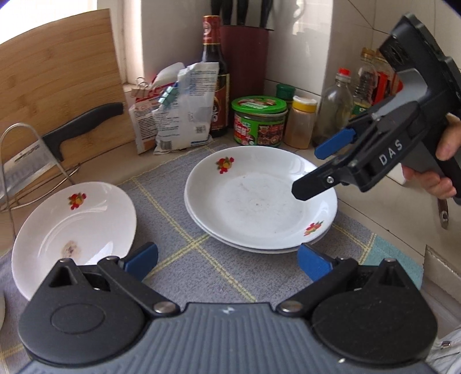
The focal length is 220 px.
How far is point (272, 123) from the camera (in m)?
0.35
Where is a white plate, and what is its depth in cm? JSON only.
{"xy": [241, 198], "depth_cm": 27.8}
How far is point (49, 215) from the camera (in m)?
0.22
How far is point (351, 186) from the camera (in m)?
0.32
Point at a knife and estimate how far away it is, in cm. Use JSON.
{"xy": [242, 9], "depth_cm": 33.9}
